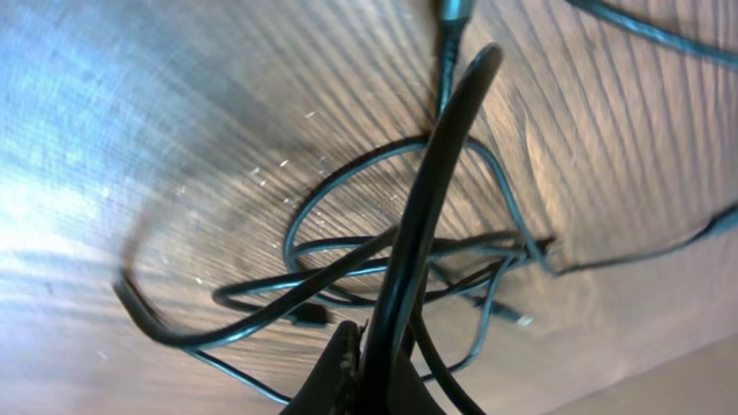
<question>Say the depth of the spot at 668,99. Answer in mm. Number only.</question>
<answer>168</answer>
<question>Order the spot at 340,174 and the spot at 482,374 by distance to the camera: which is closest?</question>
<answer>spot at 340,174</answer>
<question>Given the spot at 44,22 and the spot at 285,257, return the one closer to the camera.</question>
<answer>spot at 44,22</answer>
<question>Need the closer of the spot at 403,32 and the spot at 692,330 to the camera.</question>
<answer>spot at 403,32</answer>
